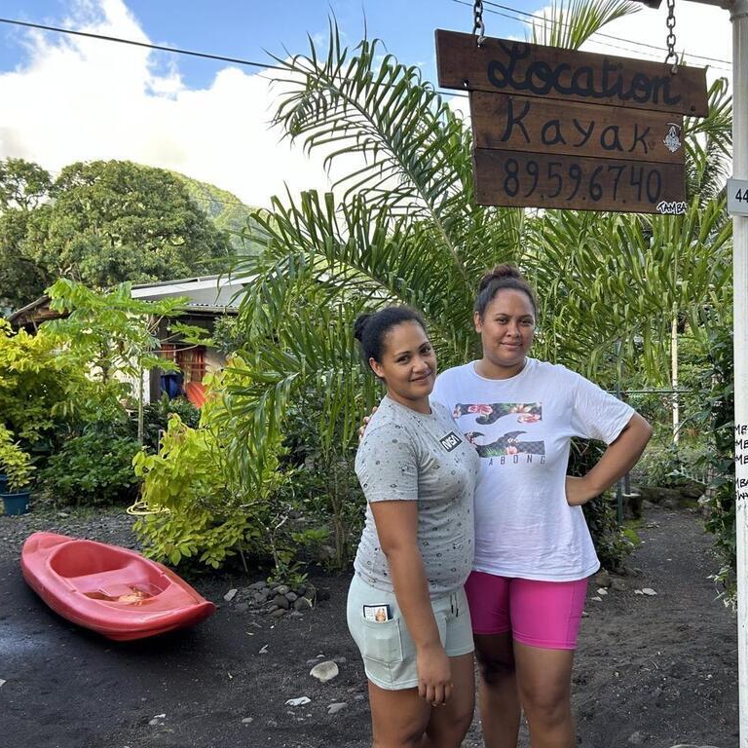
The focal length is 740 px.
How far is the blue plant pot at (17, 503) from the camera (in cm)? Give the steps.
Edges: (2, 503), (29, 503)
Real size ≈ 31.1 cm
Size in the image = 29 - 2 = 27 px
Depth = focal length * real size / size in the image = 740 * 31.1 / 27 = 852.4 cm
